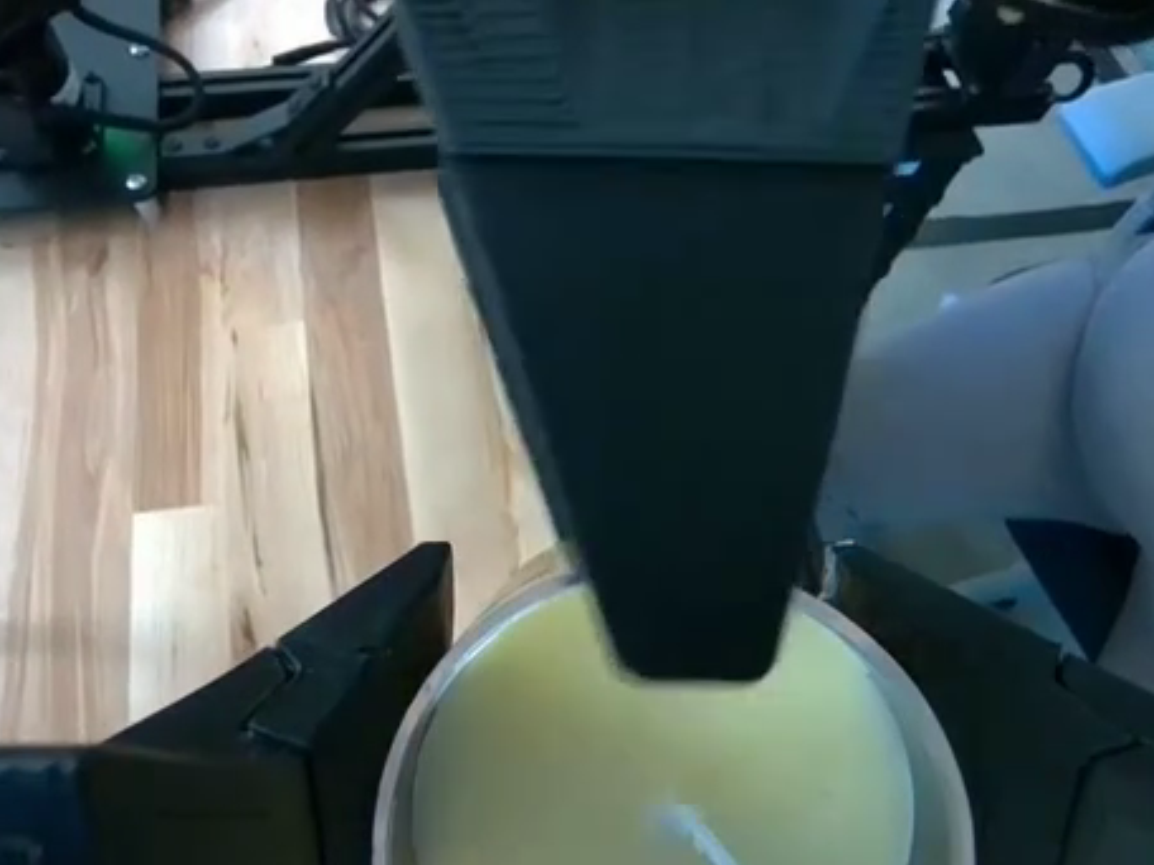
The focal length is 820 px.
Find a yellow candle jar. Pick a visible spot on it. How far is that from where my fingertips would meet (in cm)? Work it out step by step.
Where the fingertips would meet: pixel (640, 599), depth: about 11.0 cm
Yellow candle jar: pixel (666, 780), depth: about 6.8 cm
Forward = object depth - fingertip depth = 6.8 - 11.0 = -4.2 cm
Right of the fingertips: about -0.2 cm
Down from the fingertips: about 0.8 cm
Straight-line distance = sqrt(forward^2 + right^2 + down^2) = sqrt((-4.2)^2 + (-0.2)^2 + 0.8^2) = 4.3 cm
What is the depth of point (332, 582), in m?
0.395
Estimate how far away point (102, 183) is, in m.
0.458
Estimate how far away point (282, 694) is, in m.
0.067
